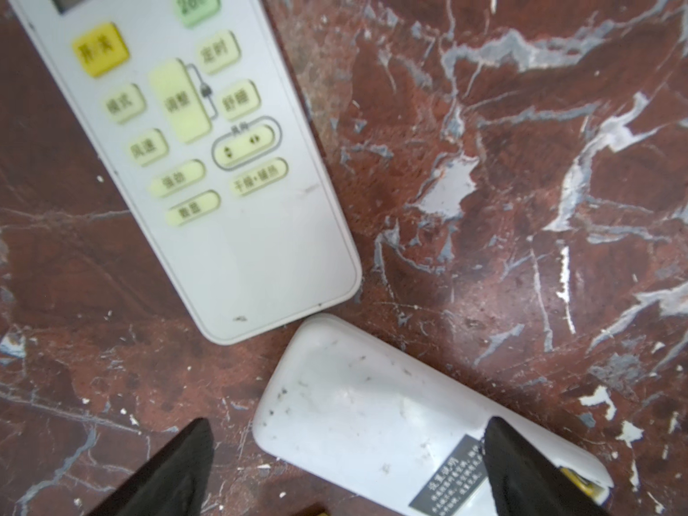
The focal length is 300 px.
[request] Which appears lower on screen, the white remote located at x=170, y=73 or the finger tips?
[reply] the finger tips
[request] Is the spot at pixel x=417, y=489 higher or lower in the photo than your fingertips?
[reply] lower
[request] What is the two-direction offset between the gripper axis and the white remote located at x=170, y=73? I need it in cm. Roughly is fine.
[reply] left 4 cm, up 9 cm
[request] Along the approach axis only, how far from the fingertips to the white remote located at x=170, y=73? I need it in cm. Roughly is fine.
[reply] 3 cm
